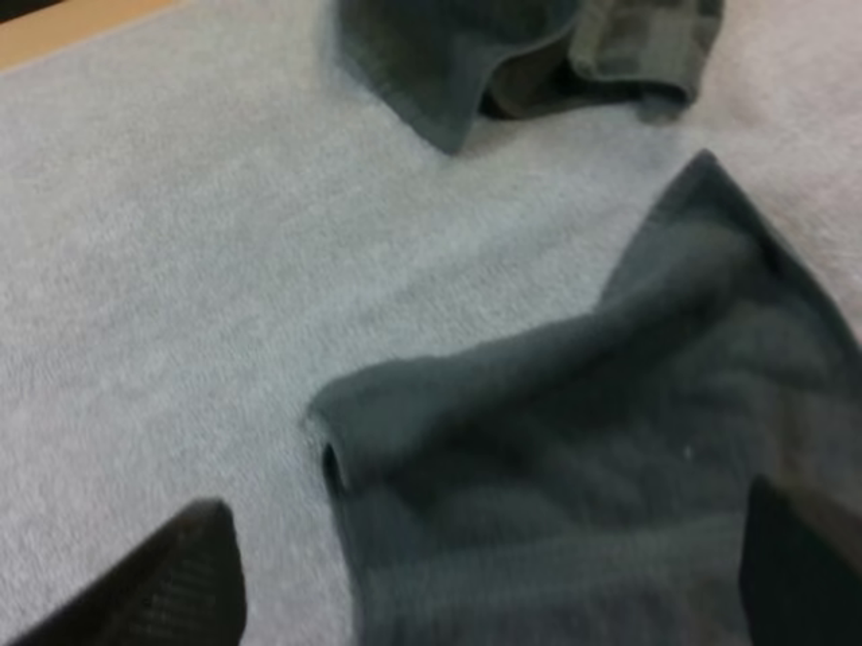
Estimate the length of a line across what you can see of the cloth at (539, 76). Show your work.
True size ~ 20.7 cm
Edge pixels: (362, 76), (699, 76)
Size in pixels = 699 - 362 = 337 px
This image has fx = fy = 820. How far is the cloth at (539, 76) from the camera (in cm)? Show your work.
Depth = focal length * true size / size in pixels = 820 * 20.7 / 337 = 50.4 cm
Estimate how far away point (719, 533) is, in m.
0.362
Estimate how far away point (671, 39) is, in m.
0.508
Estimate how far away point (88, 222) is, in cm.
44.9
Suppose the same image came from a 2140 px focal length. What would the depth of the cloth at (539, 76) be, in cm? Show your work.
Depth = focal length * true size / size in pixels = 2140 * 20.7 / 337 = 131.4 cm
